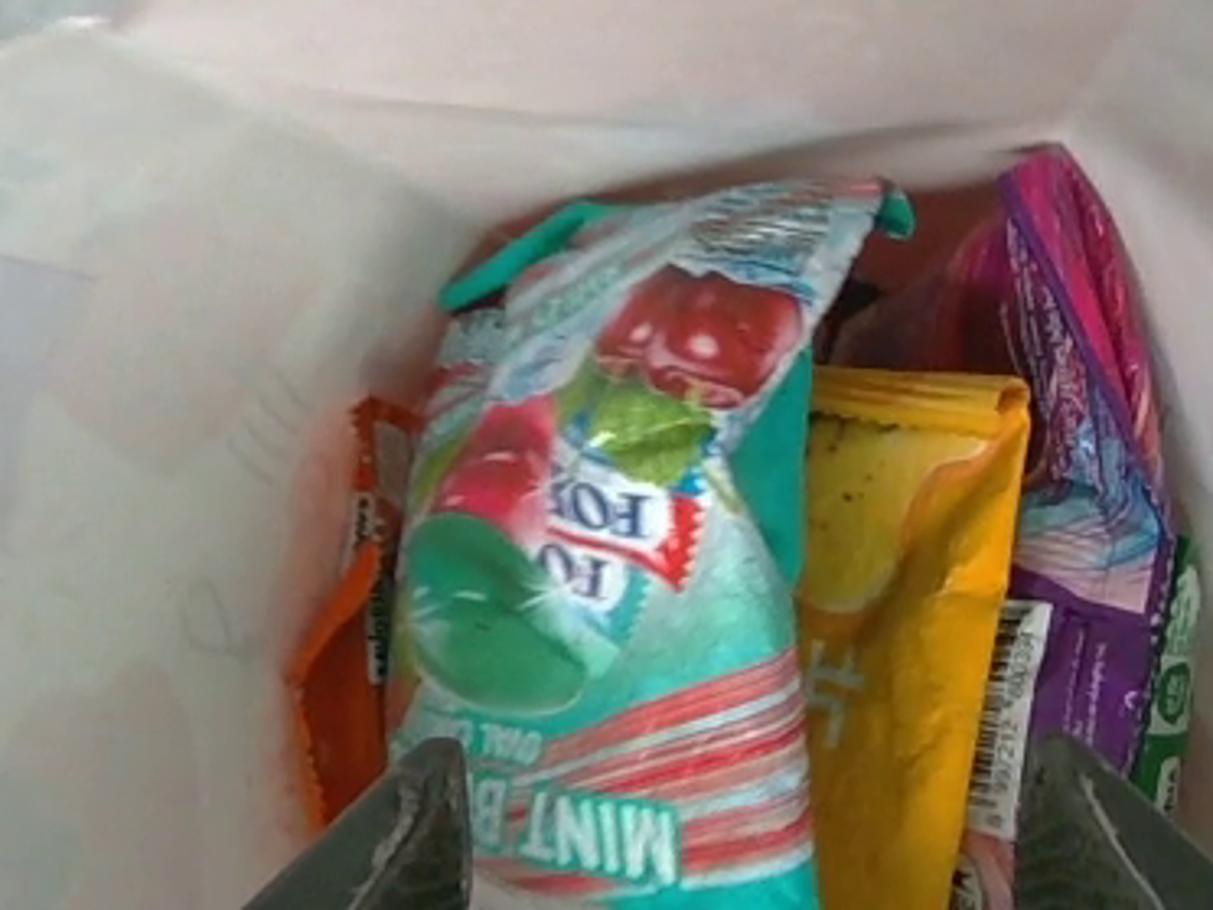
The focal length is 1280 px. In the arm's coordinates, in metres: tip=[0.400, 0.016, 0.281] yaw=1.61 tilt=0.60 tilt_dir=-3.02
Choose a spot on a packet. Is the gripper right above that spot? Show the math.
Packet: pixel (601, 546)
Going straight down, the gripper lands at: (778, 680)
Gap right in the picture: about -0.025 m
Gap up in the picture: about 0.017 m
Picture right, in the arm's axes = (cos(yaw), sin(yaw)) = (cos(1.61), sin(1.61)) = (-0.039, 0.999)
Picture up, in the arm's axes = (-sin(yaw), cos(yaw)) = (-0.999, -0.039)
Move = gap right * picture right + gap up * picture up = -0.025 * (-0.039, 0.999) + 0.017 * (-0.999, -0.039) = (-0.016, -0.026) m
Target = tip + move = (0.400, 0.016) + (-0.016, -0.026) = (0.384, -0.010) m
Distance to move = sqrt((-0.016)^2 + (-0.026)^2) = 0.031 m
Lined up (within 0.02 m)? 0.031 >= 0.02, so no
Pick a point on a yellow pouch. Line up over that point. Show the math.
Yellow pouch: pixel (914, 451)
Going straight down, the gripper lands at: (778, 680)
Gap right in the picture: about 0.021 m
Gap up in the picture: about 0.031 m
Picture right, in the arm's axes = (cos(yaw), sin(yaw)) = (cos(1.61), sin(1.61)) = (-0.039, 0.999)
Picture up, in the arm's axes = (-sin(yaw), cos(yaw)) = (-0.999, -0.039)
Move = gap right * picture right + gap up * picture up = 0.021 * (-0.039, 0.999) + 0.031 * (-0.999, -0.039) = (-0.032, 0.020) m
Target = tip + move = (0.400, 0.016) + (-0.032, 0.020) = (0.368, 0.036) m
Distance to move = sqrt((-0.032)^2 + 0.020^2) = 0.038 m
Lined up before moving (within 0.02 m)? 0.038 >= 0.02, so no
